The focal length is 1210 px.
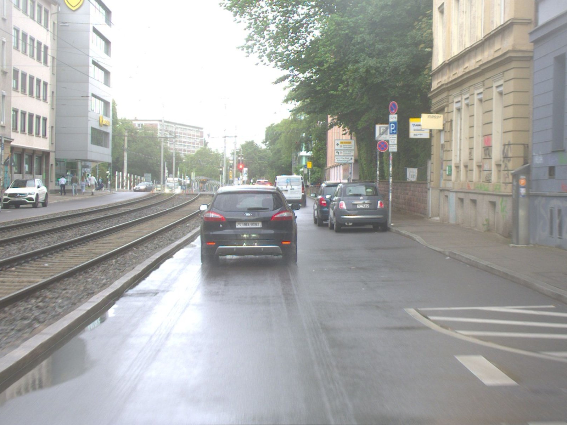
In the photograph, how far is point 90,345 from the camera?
1173 cm

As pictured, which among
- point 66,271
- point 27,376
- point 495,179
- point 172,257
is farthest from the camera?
point 495,179

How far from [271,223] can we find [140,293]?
4606 mm

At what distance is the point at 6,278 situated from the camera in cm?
1885

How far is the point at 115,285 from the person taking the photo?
57.8 ft

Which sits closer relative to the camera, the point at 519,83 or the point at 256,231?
the point at 256,231

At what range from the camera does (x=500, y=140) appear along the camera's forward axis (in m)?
32.4

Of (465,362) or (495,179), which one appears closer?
(465,362)

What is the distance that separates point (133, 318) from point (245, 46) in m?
39.8

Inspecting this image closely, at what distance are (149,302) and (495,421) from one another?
27.8ft

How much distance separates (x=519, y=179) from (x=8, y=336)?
1993 centimetres

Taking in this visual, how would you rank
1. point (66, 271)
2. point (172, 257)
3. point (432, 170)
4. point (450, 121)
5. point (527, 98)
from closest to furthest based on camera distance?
point (66, 271) < point (172, 257) < point (527, 98) < point (450, 121) < point (432, 170)

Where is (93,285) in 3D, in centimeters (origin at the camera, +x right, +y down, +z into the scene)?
(-277, 106, 1767)

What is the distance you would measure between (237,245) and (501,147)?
42.0 feet

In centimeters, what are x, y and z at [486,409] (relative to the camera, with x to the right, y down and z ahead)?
(140, 135, 838)

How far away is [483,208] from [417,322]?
72.3 feet

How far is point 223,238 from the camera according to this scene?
71.2 ft

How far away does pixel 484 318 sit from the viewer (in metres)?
13.9

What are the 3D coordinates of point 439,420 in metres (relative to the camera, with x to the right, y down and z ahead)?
(1.04, 1.38, 8.10)

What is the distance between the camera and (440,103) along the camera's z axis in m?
47.4

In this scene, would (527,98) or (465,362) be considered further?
(527,98)

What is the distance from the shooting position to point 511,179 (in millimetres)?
30903

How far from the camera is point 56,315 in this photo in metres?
14.1
